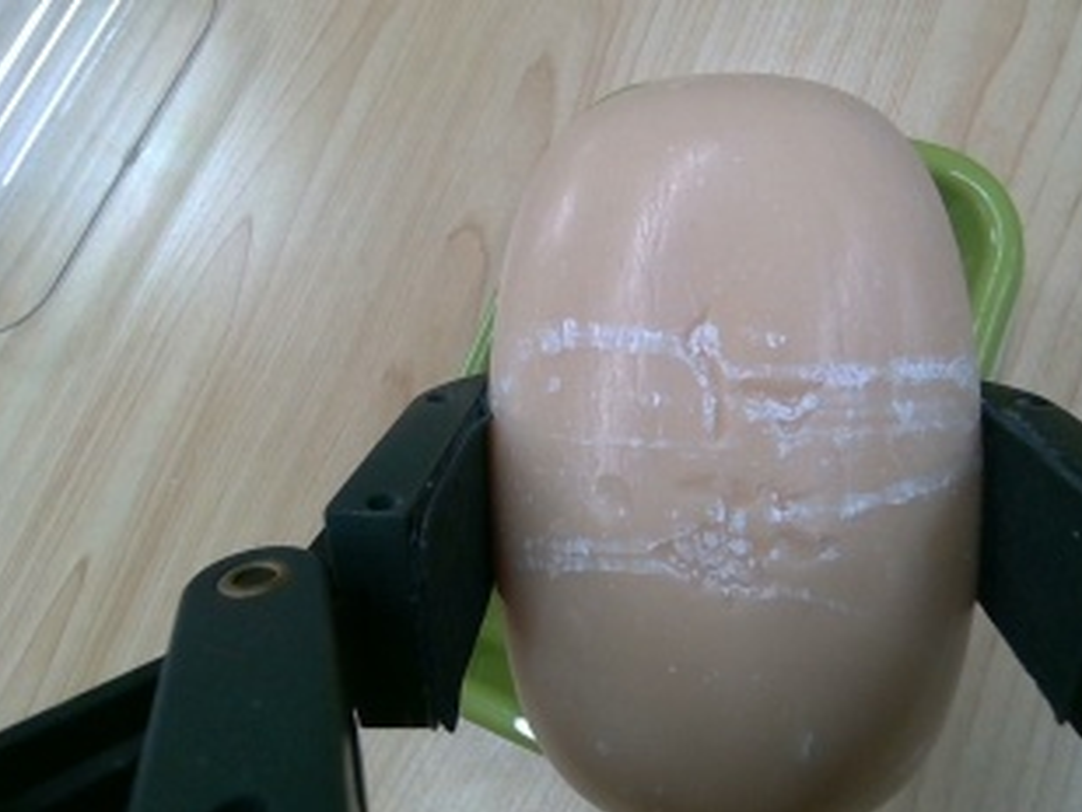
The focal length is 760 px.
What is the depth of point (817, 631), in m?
0.077
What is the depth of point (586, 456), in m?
0.079
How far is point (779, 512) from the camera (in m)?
0.076
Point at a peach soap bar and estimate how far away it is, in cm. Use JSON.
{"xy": [733, 435], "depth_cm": 7.7}
